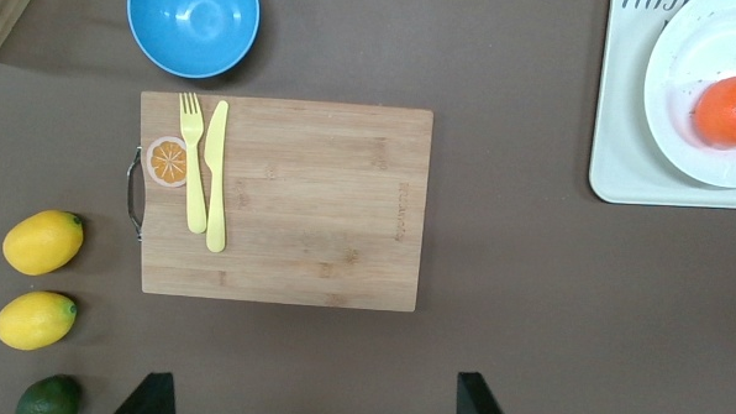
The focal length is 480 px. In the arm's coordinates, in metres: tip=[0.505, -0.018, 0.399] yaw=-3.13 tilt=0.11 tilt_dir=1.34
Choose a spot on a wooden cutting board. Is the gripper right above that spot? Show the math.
Wooden cutting board: at (325, 178)
Where the gripper would land: (347, 190)
Error right in the picture ≈ -0.025 m
Error up in the picture ≈ 0.013 m
Picture right, in the arm's axes = (cos(yaw), sin(yaw)) = (cos(-3.13), sin(-3.13)) = (-1.000, -0.012)
Picture up, in the arm's axes = (-sin(yaw), cos(yaw)) = (0.012, -1.000)
Move = error right × picture right + error up × picture up = -0.025 × (-1.000, -0.012) + 0.013 × (0.012, -1.000) = (0.025, -0.013) m
Target = tip + move = (0.505, -0.018) + (0.025, -0.013) = (0.530, -0.031) m
Distance to move = √(0.025² + (-0.013)²) = 0.028 m
Lined up (within 0.02 m)? 0.028 ≥ 0.02, so no
